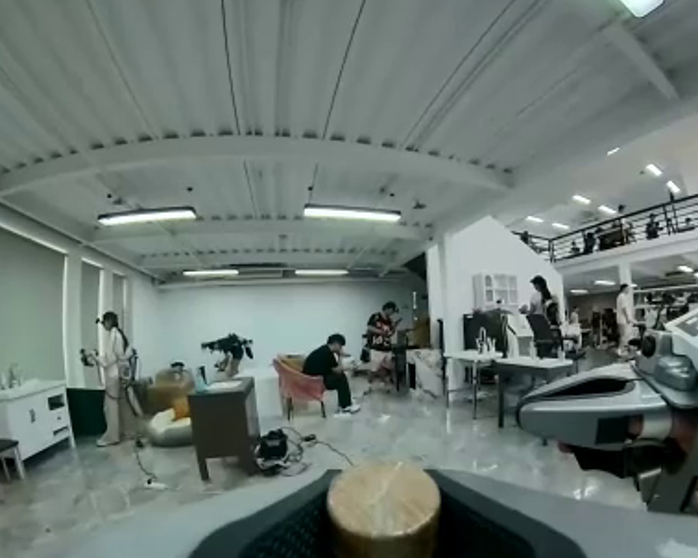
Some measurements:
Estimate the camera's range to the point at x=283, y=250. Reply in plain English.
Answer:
Somewhere near 576 centimetres.
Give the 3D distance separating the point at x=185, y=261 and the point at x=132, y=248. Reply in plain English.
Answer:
106 centimetres or so.
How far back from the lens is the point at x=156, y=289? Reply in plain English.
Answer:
It's about 563 centimetres away.
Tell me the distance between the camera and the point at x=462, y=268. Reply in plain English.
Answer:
497 centimetres.
